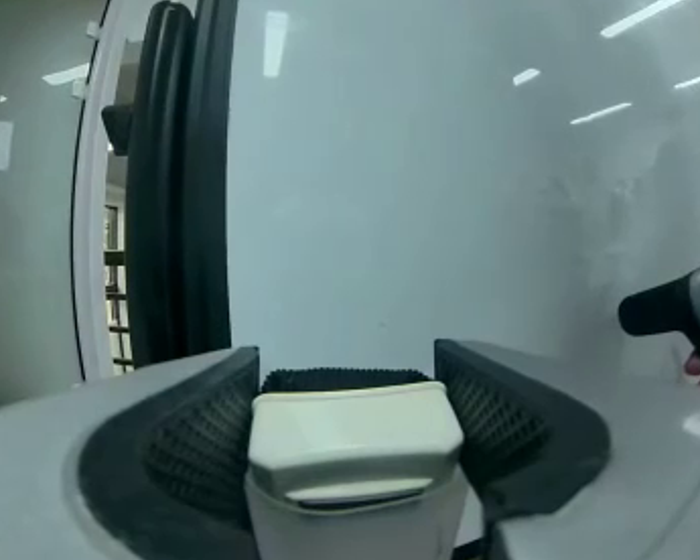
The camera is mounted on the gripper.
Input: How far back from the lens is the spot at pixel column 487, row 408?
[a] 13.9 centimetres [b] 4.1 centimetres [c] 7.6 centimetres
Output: c
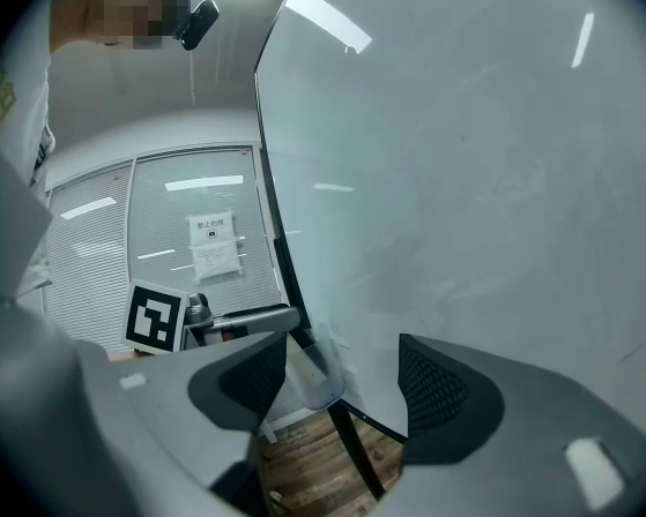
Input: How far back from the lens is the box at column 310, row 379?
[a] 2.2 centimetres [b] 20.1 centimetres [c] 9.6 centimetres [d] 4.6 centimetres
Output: b
